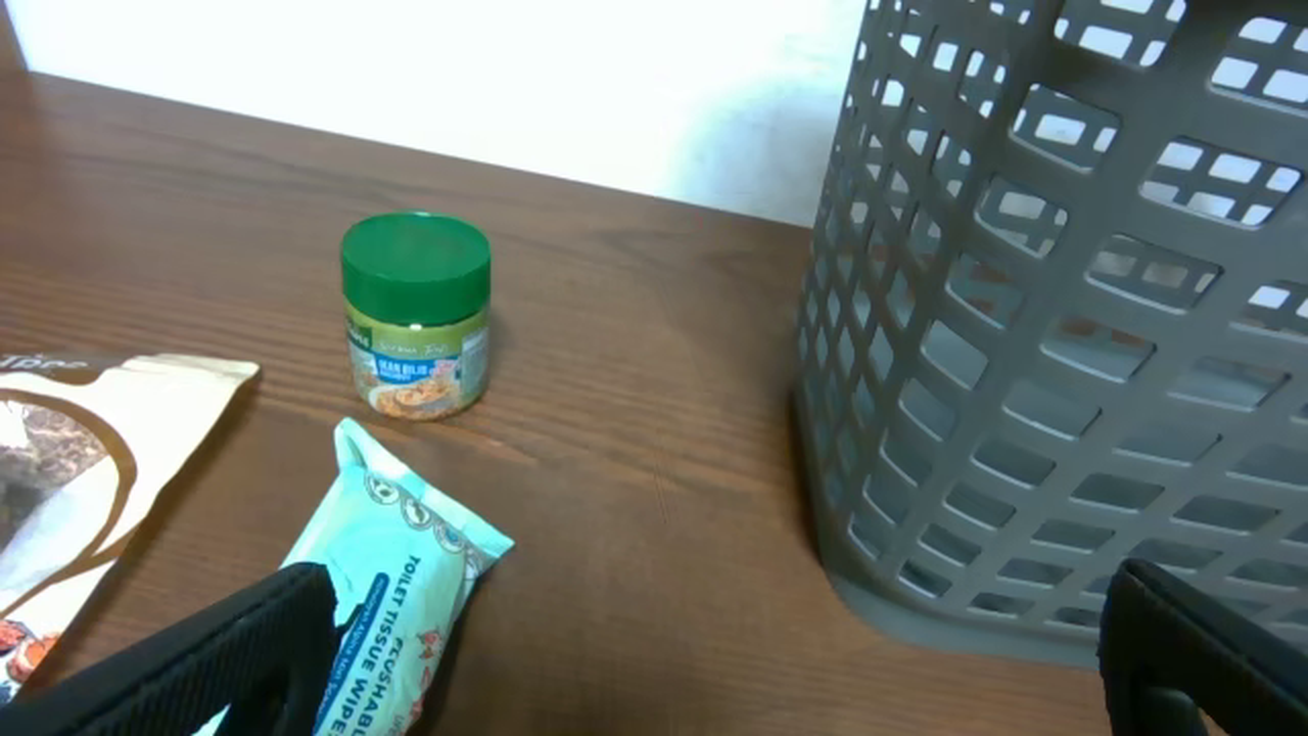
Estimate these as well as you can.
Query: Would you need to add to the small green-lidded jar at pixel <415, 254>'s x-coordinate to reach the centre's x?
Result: yes
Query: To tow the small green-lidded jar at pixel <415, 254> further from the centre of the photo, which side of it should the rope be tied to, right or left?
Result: left
